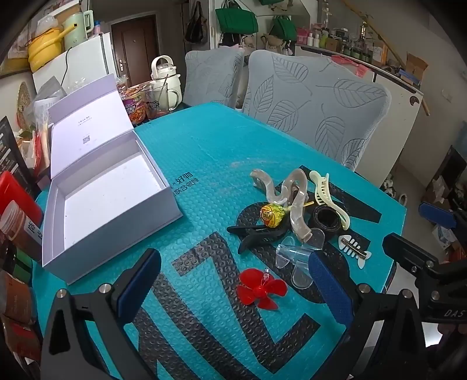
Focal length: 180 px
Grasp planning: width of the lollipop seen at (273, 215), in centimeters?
Around 2.7 centimeters across.
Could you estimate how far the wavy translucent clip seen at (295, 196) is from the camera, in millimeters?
It's about 217 millimeters away.
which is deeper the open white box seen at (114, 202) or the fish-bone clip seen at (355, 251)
The open white box sits farther back.
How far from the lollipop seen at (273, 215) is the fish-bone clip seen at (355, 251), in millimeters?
Estimated: 128 millimeters.
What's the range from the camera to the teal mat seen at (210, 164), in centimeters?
The depth is 31.2 centimeters.
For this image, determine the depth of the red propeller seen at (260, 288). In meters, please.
0.152 meters.
